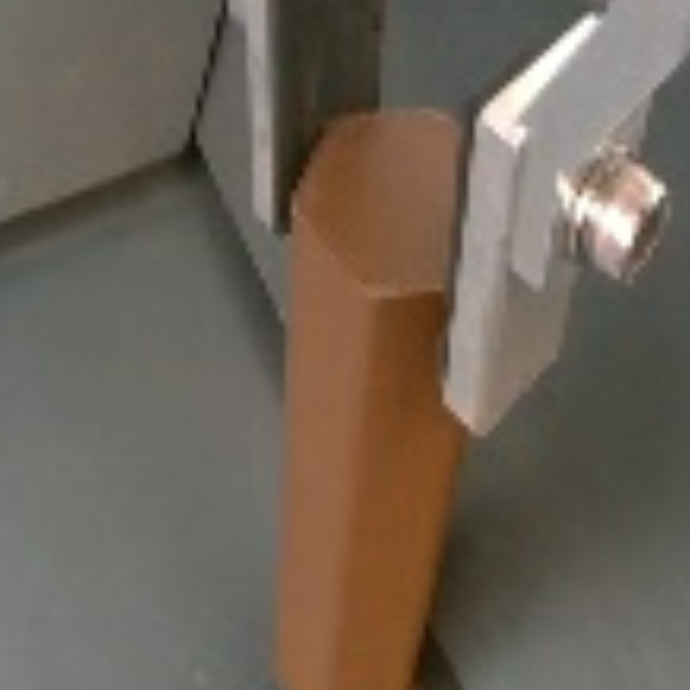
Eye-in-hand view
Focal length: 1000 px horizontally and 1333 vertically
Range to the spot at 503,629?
200 millimetres

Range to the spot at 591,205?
115 millimetres

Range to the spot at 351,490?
165 millimetres

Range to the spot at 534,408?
207 millimetres

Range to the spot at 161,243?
278 millimetres

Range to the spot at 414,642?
201 millimetres

